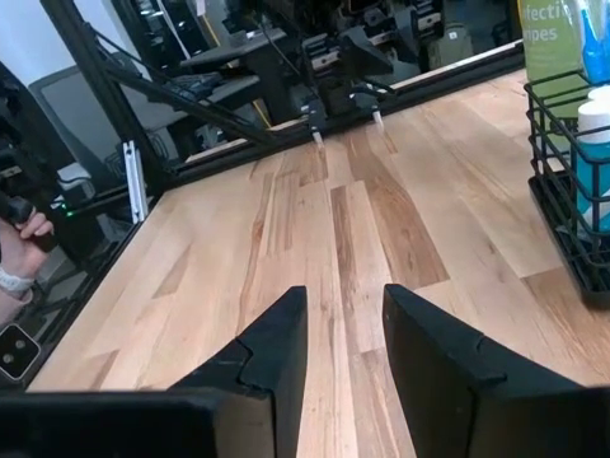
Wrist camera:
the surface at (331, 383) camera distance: 27.5 centimeters.
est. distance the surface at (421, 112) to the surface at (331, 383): 50.6 centimeters.
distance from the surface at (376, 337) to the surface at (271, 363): 24.5 centimeters.
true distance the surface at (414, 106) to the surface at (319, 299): 46.1 centimeters.
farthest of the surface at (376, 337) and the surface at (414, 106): The surface at (414, 106).
